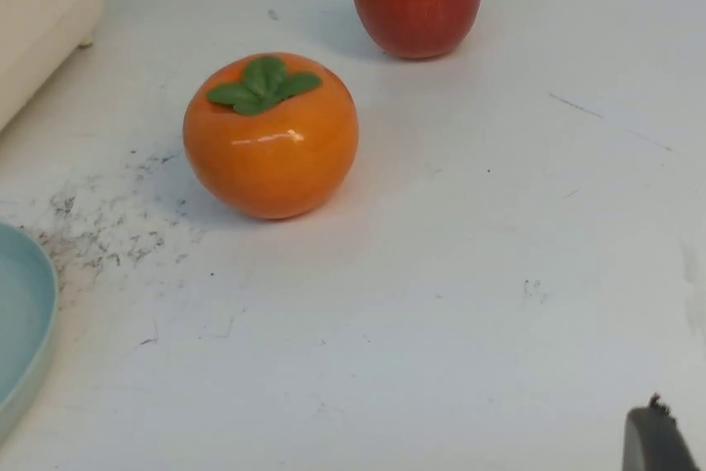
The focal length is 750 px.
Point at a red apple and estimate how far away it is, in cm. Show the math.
Position in the image: (418, 2)
Endpoints: (357, 13), (476, 13)
Span in the image = 476 - 357 = 119 px
Physical span ≈ 7.4 cm
Depth = focal length * physical span / span in the image = 750 * 7.4 / 119 = 46.6 cm
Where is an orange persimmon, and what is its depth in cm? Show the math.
Position in the image: (270, 118)
Endpoints: (202, 86), (343, 180)
Span in the image = sqrt((343 - 202)^2 + (180 - 86)^2) = 169 px
Physical span ≈ 8.1 cm
Depth = focal length * physical span / span in the image = 750 * 8.1 / 169 = 35.9 cm
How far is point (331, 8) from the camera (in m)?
0.564
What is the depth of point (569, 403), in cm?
27.7
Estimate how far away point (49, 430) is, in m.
0.288
